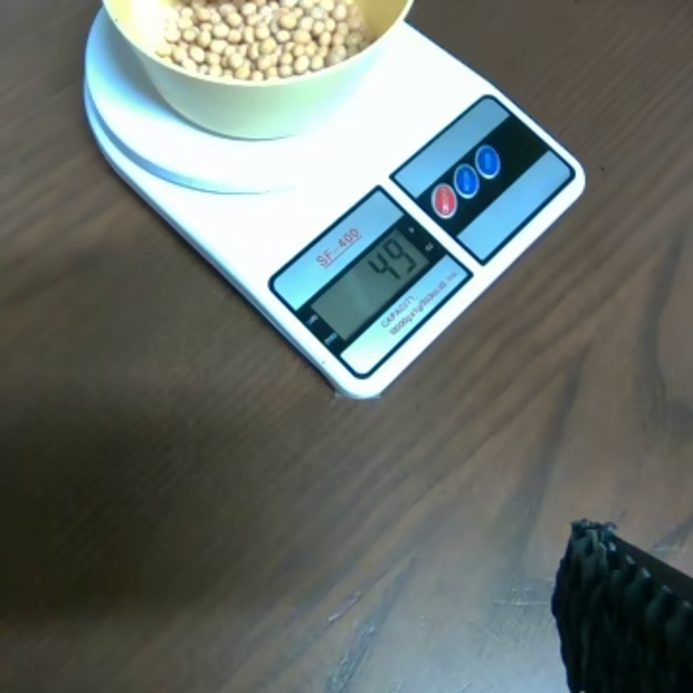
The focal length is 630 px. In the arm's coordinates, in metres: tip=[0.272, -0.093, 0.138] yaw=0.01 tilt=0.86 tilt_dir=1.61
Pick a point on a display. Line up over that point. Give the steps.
Display: pixel (391, 262)
Going straight down, the gripper lands at: (278, 594)
Offset right in the image ≈ 0.045 m
Offset up in the image ≈ 0.127 m
Image right, in the arm's axes = (cos(yaw), sin(yaw)) = (cos(0.01), sin(0.01)) = (1.000, 0.010)
Image up, in the arm's axes = (-sin(yaw), cos(yaw)) = (-0.010, 1.000)
Move = offset right × image right + offset up × image up = 0.045 × (1.000, 0.010) + 0.127 × (-0.010, 1.000) = (0.044, 0.127) m
Target = tip + move = (0.272, -0.093) + (0.044, 0.127) = (0.316, 0.034) m
Distance to move = √(0.044² + 0.127²) = 0.134 m
Lined up to begin with (within 0.02 m)? 0.134 ≥ 0.02, so no
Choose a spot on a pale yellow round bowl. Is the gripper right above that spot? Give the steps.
Pale yellow round bowl: pixel (272, 108)
Going straight down, the gripper lands at: (278, 594)
Offset right in the image ≈ -0.002 m
Offset up in the image ≈ 0.160 m
Image right, in the arm's axes = (cos(yaw), sin(yaw)) = (cos(0.01), sin(0.01)) = (1.000, 0.010)
Image up, in the arm's axes = (-sin(yaw), cos(yaw)) = (-0.010, 1.000)
Move = offset right × image right + offset up × image up = -0.002 × (1.000, 0.010) + 0.160 × (-0.010, 1.000) = (-0.004, 0.160) m
Target = tip + move = (0.272, -0.093) + (-0.004, 0.160) = (0.268, 0.067) m
Distance to move = √((-0.004)² + 0.160²) = 0.160 m
Lined up (within 0.02 m)? 0.160 ≥ 0.02, so no
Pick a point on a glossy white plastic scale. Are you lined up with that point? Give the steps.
Glossy white plastic scale: pixel (251, 195)
Going straight down, the gripper lands at: (278, 594)
Offset right in the image ≈ -0.012 m
Offset up in the image ≈ 0.154 m
Image right, in the arm's axes = (cos(yaw), sin(yaw)) = (cos(0.01), sin(0.01)) = (1.000, 0.010)
Image up, in the arm's axes = (-sin(yaw), cos(yaw)) = (-0.010, 1.000)
Move = offset right × image right + offset up × image up = -0.012 × (1.000, 0.010) + 0.154 × (-0.010, 1.000) = (-0.014, 0.154) m
Target = tip + move = (0.272, -0.093) + (-0.014, 0.154) = (0.258, 0.061) m
Distance to move = √((-0.014)² + 0.154²) = 0.155 m
Lined up (within 0.02 m)? 0.155 ≥ 0.02, so no
